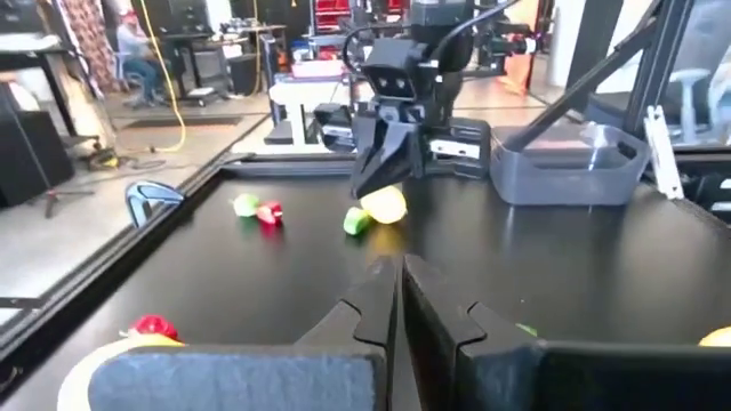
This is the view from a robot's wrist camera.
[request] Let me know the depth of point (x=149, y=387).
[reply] 34mm.
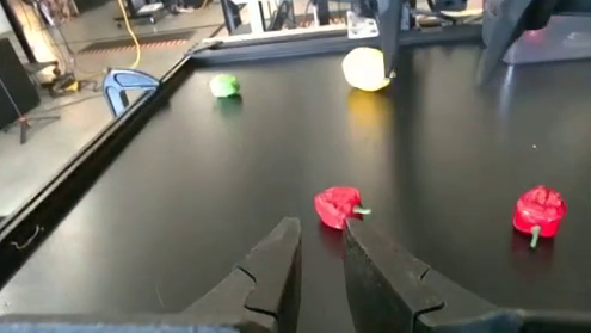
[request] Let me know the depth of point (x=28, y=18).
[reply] 3656mm.
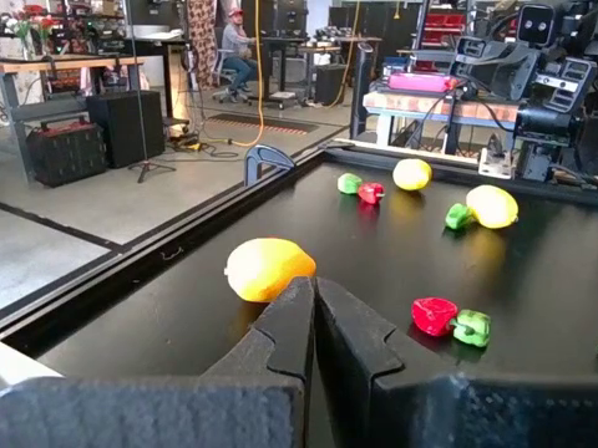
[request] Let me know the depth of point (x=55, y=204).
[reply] 2571mm.
